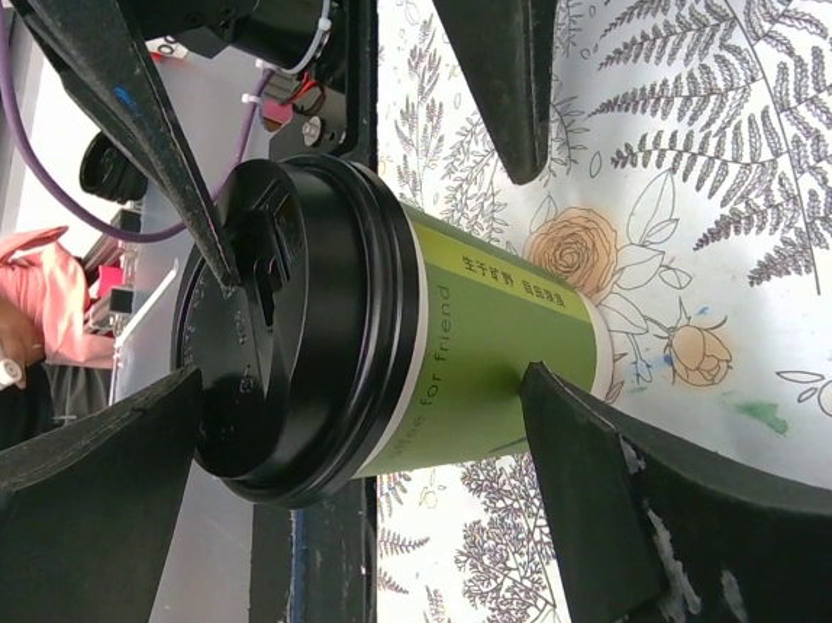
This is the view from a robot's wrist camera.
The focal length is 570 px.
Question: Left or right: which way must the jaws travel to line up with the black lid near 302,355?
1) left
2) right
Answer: 1)

